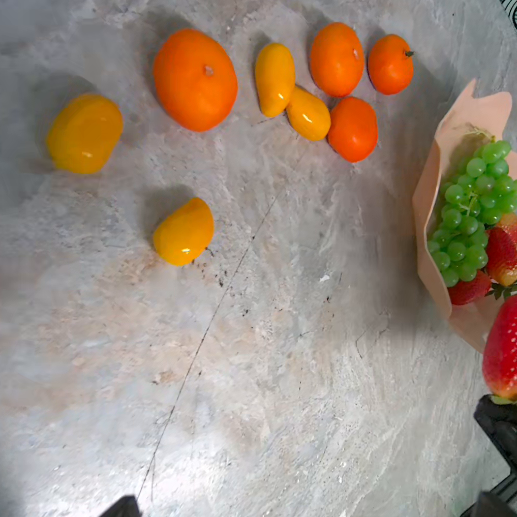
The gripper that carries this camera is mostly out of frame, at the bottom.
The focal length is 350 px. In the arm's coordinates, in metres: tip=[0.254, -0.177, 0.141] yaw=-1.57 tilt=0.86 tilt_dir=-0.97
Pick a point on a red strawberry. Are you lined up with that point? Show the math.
Red strawberry: pixel (514, 363)
Spot straight below the gripper: (141, 402)
Offset right in the picture ≈ 0.149 m
Offset up in the picture ≈ 0.019 m
Picture right, in the arm's axes = (cos(yaw), sin(yaw)) = (cos(-1.57), sin(-1.57)) = (0.001, -1.000)
Picture up, in the arm's axes = (-sin(yaw), cos(yaw)) = (1.000, 0.001)
Move = offset right · picture right + offset up · picture up = 0.149 · (0.001, -1.000) + 0.019 · (1.000, 0.001) = (0.019, -0.149) m
Goal = tip + move = (0.254, -0.177) + (0.019, -0.149) = (0.273, -0.326) m
Length of the move = √(0.019² + (-0.149)²) = 0.150 m
Lined up (within 0.02 m)? 0.150 ≥ 0.02, so no
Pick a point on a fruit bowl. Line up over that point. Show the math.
Fruit bowl: pixel (476, 113)
Spot straight below the gripper: (141, 402)
Offset right in the picture ≈ 0.311 m
Offset up in the picture ≈ 0.230 m
Picture right, in the arm's axes = (cos(yaw), sin(yaw)) = (cos(-1.57), sin(-1.57)) = (0.001, -1.000)
Picture up, in the arm's axes = (-sin(yaw), cos(yaw)) = (1.000, 0.001)
Move = offset right · picture right + offset up · picture up = 0.311 · (0.001, -1.000) + 0.230 · (1.000, 0.001) = (0.230, -0.311) m
Goal = tip + move = (0.254, -0.177) + (0.230, -0.311) = (0.484, -0.488) m
Length of the move = √(0.230² + (-0.311)²) = 0.387 m
Lined up already (within 0.02 m)? 0.387 ≥ 0.02, so no
